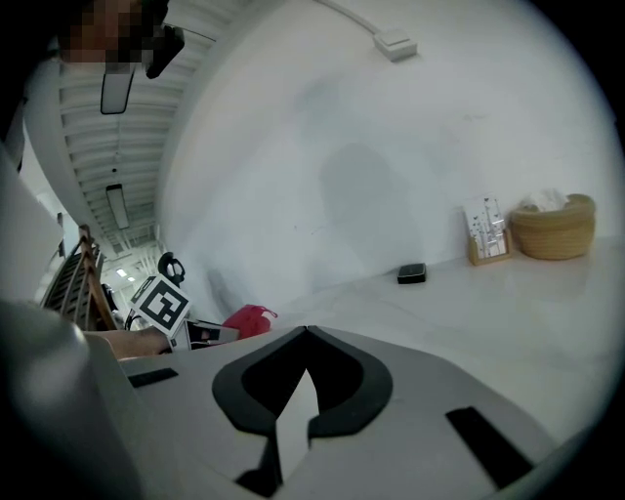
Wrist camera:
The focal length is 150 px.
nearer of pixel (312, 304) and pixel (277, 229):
pixel (312, 304)
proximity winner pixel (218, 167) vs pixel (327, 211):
pixel (327, 211)
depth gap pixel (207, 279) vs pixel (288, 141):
0.668 meters
